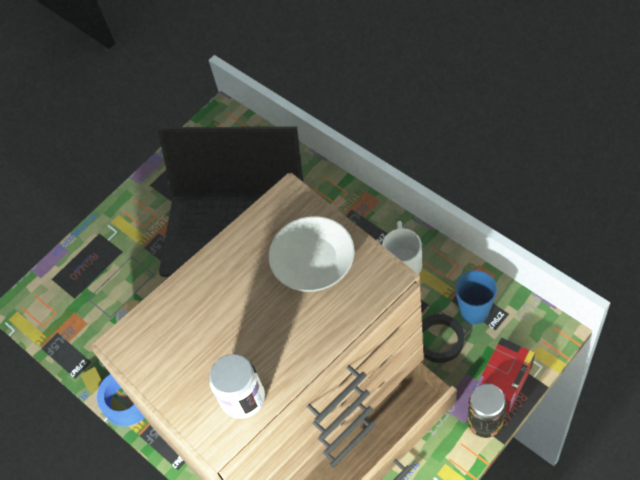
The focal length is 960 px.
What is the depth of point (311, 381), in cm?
157.2
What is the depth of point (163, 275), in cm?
216.7
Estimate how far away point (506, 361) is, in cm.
191.1
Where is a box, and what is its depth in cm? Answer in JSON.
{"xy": [508, 369], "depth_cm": 190.3}
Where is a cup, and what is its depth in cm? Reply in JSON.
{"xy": [475, 294], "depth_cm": 203.8}
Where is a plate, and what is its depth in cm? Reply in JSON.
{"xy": [311, 254], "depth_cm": 167.9}
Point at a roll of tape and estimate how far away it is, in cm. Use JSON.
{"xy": [451, 324], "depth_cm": 201.6}
